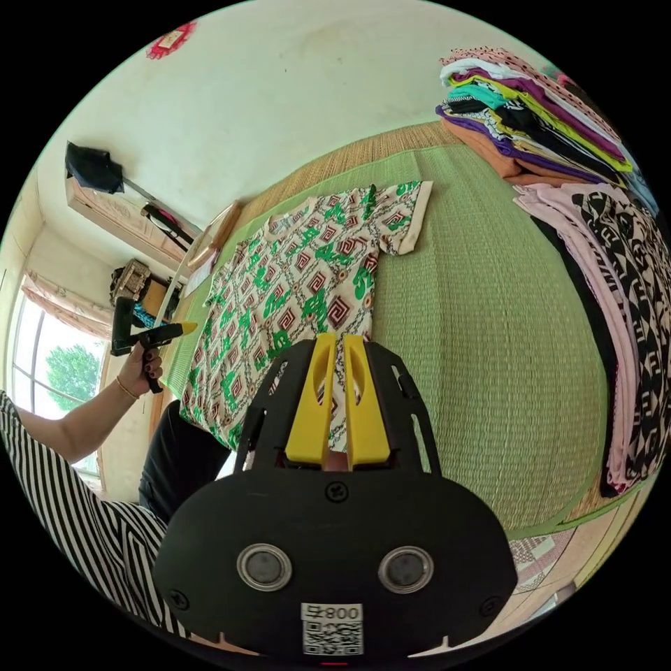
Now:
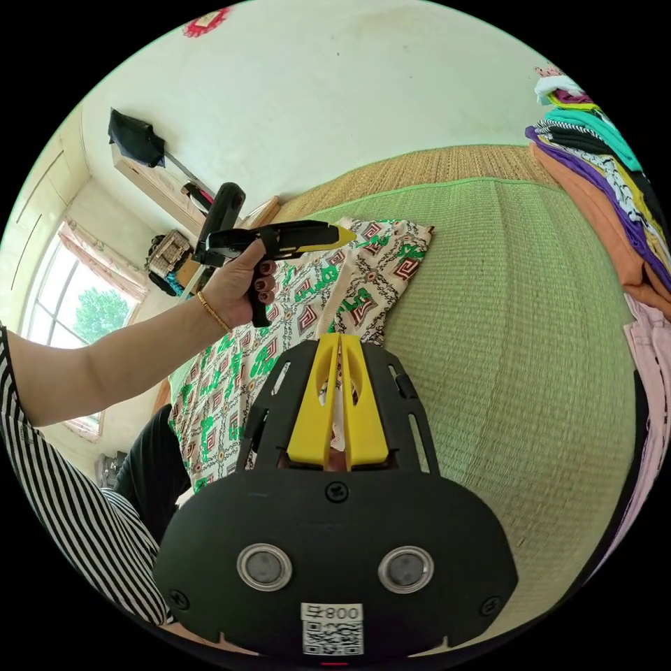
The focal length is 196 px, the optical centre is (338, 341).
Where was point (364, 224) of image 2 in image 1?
[327, 197]
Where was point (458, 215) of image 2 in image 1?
[391, 178]
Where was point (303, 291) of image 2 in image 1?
[292, 250]
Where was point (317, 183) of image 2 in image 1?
[273, 182]
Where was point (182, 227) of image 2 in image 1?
[141, 254]
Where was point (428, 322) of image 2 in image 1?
[386, 231]
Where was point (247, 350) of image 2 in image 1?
[254, 306]
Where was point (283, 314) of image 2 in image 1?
[280, 269]
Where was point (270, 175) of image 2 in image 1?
[229, 182]
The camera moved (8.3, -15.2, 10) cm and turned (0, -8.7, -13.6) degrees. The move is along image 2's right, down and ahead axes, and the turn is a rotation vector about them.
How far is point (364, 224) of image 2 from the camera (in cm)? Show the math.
In image 1: (327, 197)
Lens distortion: too large to triangulate
Estimated depth ~ 37.3 cm
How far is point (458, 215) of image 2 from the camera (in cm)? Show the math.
In image 1: (391, 178)
Lens distortion: too large to triangulate
Estimated depth ~ 25.2 cm
